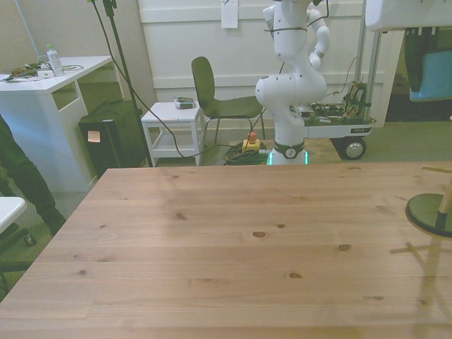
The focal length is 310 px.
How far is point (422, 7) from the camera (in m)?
0.487
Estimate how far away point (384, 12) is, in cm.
47.1
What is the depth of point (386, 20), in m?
0.478
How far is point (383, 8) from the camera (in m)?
0.468
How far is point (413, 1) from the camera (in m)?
0.481
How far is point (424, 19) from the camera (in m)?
0.493
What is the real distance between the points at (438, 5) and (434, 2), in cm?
0.9
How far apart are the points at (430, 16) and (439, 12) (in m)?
0.019
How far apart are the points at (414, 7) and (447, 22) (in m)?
0.073
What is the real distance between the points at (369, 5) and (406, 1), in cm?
5.3
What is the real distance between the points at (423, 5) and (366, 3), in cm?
8.7
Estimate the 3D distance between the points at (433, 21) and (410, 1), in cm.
5.6
